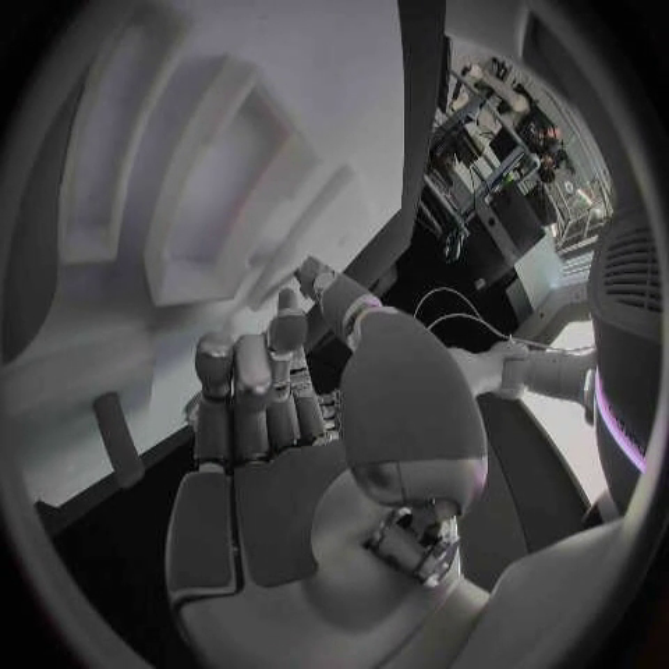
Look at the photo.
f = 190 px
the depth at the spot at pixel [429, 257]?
236.8 cm.
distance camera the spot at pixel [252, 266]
11.3 cm.
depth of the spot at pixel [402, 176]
15.7 cm.
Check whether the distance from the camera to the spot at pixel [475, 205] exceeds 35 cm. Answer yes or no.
Yes.
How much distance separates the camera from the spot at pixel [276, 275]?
13.1 cm.
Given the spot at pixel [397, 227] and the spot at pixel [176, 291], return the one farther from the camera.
The spot at pixel [397, 227].
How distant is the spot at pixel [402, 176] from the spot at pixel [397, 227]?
17.9 cm.
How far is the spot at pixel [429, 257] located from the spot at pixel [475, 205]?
177.2 cm.
